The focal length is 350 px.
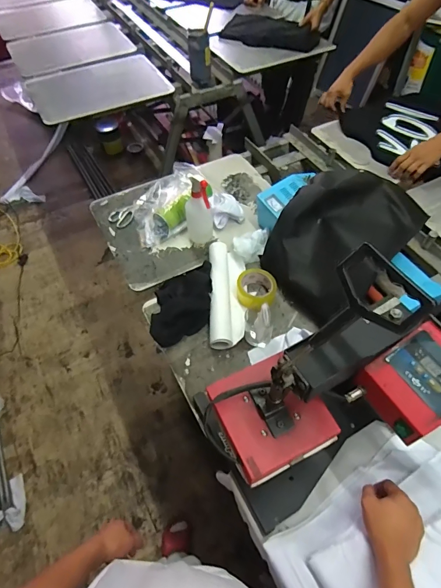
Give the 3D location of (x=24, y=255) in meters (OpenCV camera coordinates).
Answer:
(-1.128, -0.214, 2.067)

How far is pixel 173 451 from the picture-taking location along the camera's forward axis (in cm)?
157.4

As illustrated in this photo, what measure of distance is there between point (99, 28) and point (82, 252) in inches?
51.88

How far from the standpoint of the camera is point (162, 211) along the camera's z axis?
102.5 centimetres

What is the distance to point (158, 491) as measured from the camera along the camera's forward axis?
140.1 cm

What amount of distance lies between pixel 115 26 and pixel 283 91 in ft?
3.65

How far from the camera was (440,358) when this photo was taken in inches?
19.12

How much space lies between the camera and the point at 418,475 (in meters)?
0.61

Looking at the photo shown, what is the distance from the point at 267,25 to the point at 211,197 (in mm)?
1281

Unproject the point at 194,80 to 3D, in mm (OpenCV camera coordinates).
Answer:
(-115, -941, 1637)

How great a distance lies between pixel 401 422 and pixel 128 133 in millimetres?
2631

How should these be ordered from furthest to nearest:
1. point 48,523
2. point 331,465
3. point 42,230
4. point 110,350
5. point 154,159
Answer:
point 154,159, point 42,230, point 110,350, point 48,523, point 331,465

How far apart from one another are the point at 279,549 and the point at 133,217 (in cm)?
92.0

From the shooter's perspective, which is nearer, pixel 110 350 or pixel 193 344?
pixel 193 344

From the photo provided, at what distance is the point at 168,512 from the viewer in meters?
1.33

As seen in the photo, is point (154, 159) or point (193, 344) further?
point (154, 159)

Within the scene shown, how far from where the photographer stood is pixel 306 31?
1846mm

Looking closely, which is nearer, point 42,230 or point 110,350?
point 110,350

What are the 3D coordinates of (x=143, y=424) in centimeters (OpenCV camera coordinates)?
(-33.3, 56.4, 148.2)

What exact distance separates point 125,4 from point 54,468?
2572mm

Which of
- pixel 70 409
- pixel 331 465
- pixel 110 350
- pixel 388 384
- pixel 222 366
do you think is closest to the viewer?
pixel 388 384

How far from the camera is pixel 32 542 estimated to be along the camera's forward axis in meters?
1.25

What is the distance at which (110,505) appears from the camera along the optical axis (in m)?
1.32
